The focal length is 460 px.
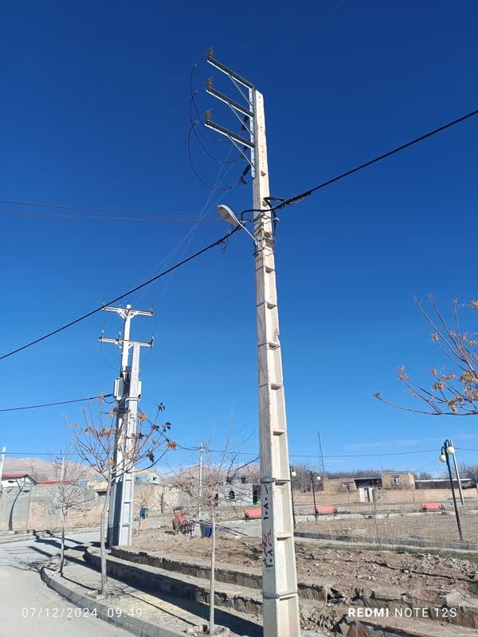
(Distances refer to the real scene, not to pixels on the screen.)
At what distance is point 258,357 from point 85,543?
21.4 metres

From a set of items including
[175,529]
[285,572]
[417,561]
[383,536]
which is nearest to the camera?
[285,572]

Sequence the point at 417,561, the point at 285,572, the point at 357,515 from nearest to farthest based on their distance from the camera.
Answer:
1. the point at 285,572
2. the point at 417,561
3. the point at 357,515

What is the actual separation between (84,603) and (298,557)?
520 centimetres

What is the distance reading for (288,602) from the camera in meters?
6.54

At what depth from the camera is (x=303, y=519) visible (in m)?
34.3

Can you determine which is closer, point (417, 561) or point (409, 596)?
point (409, 596)

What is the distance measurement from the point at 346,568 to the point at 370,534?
11196 mm

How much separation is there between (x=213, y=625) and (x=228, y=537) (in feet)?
42.1

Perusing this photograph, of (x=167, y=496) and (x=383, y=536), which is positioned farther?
(x=167, y=496)

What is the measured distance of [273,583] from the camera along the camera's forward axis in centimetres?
647

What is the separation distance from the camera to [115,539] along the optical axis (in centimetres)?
1731

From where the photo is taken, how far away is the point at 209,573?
11.0 meters

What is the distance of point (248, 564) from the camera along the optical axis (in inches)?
468

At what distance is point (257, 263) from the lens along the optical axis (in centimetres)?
844

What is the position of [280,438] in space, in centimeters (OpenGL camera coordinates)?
(66, -190, -735)

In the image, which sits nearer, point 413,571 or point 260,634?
point 260,634

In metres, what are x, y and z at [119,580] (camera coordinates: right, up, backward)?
(-3.39, -7.48, -13.23)

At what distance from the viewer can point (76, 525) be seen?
39625 mm

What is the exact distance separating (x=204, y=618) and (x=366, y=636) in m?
3.40

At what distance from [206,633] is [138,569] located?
5.99 metres

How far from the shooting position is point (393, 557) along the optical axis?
10.8 metres

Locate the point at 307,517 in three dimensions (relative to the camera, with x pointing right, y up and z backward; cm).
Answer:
(528, -1542, -3603)
